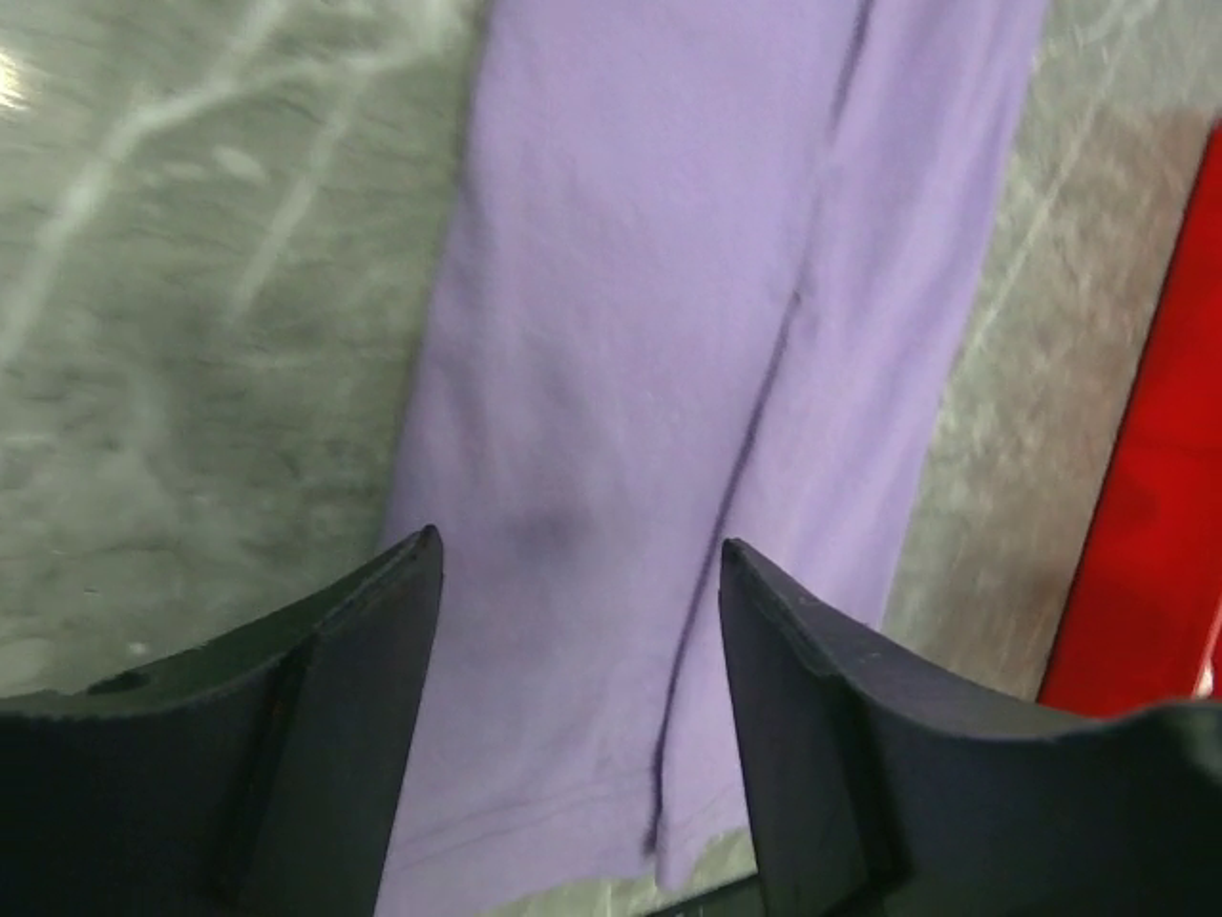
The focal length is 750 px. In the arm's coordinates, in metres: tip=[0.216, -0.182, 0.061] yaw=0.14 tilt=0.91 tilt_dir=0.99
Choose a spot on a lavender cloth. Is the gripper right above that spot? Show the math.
Lavender cloth: at (722, 218)
Spot straight below the gripper: (455, 494)
Gap right in the image ≈ 0.088 m
Gap up in the image ≈ 0.070 m
Image right, in the arm's axes = (cos(yaw), sin(yaw)) = (cos(0.14), sin(0.14)) = (0.990, 0.140)
Image up, in the arm's axes = (-sin(yaw), cos(yaw)) = (-0.140, 0.990)
Move = gap right × image right + gap up × image up = 0.088 × (0.990, 0.140) + 0.070 × (-0.140, 0.990) = (0.077, 0.082) m
Goal = tip + move = (0.216, -0.182) + (0.077, 0.082) = (0.293, -0.100) m
Length of the move = √(0.077² + 0.082²) = 0.112 m
Lined up (within 0.02 m)? 0.112 ≥ 0.02, so no
